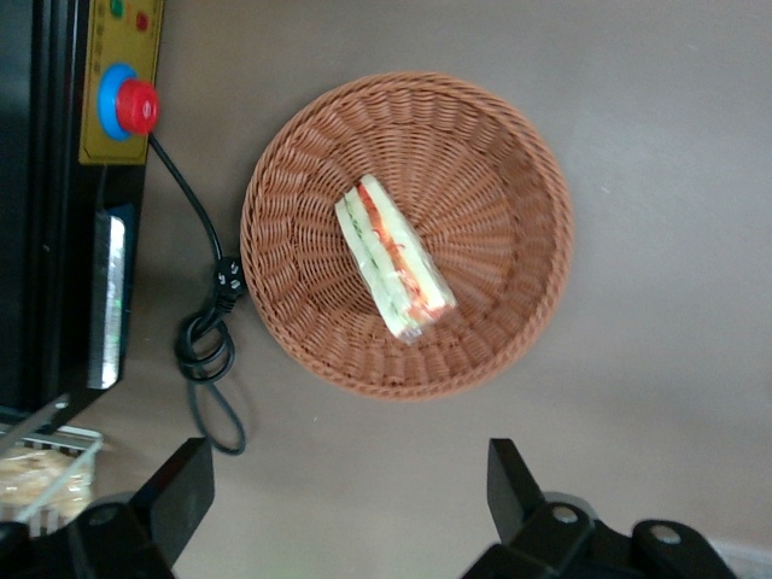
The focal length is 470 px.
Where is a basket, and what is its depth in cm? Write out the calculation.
Location: (467, 169)
Endpoints: (241, 236), (571, 236)
Size in pixels = 571 - 241 = 330 px
Real size: about 29.1 cm
Depth = focal length * real size / size in pixels = 470 * 29.1 / 330 = 41.4 cm
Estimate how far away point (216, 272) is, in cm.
45.3
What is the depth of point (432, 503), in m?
0.554
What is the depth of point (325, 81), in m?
0.430
